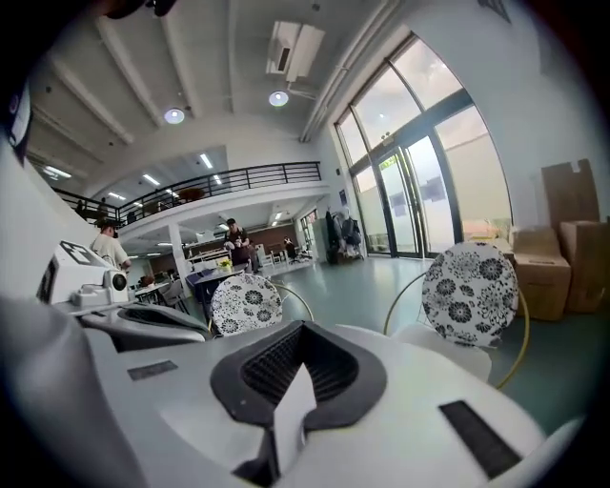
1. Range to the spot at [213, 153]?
141.7 inches.
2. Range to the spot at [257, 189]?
152.4 inches.
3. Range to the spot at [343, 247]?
146.7 inches.
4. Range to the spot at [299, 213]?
235.2 inches.
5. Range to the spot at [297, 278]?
134.3 inches.
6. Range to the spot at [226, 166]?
150.8 inches.
